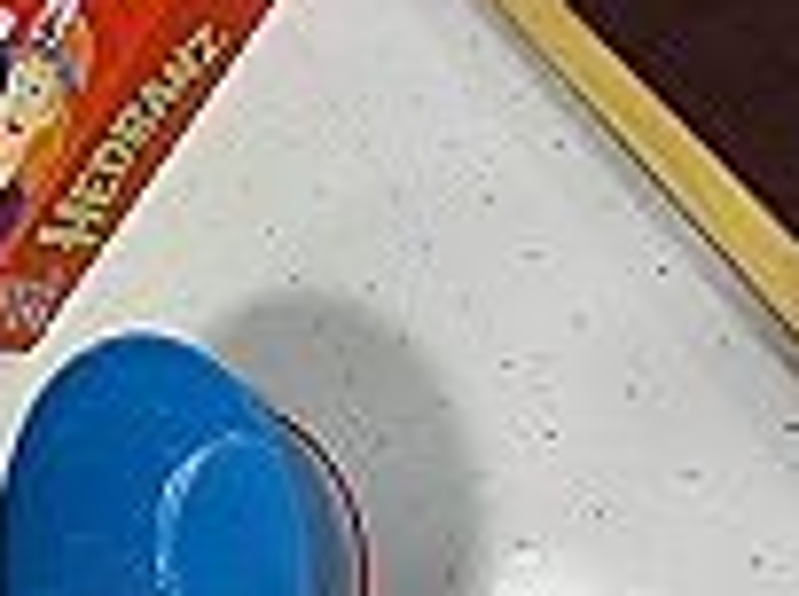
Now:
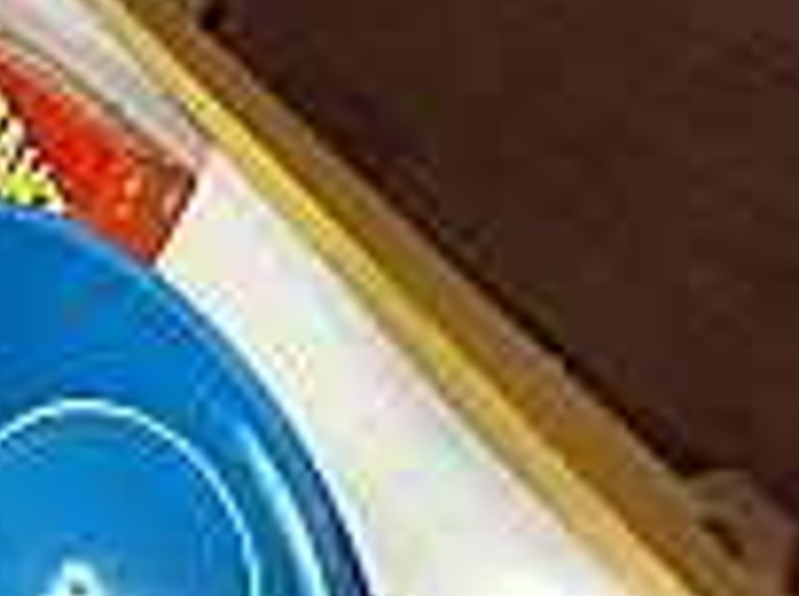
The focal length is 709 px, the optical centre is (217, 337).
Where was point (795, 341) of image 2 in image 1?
out of view
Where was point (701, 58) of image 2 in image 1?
out of view
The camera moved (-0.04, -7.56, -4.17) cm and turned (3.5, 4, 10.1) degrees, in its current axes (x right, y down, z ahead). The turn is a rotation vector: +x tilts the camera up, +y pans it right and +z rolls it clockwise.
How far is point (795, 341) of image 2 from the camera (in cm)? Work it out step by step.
In image 1: out of view, so can't triangulate
Depth ≈ 78.1 cm
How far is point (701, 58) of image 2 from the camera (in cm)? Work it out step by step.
In image 1: out of view, so can't triangulate
Depth ≈ 84.5 cm
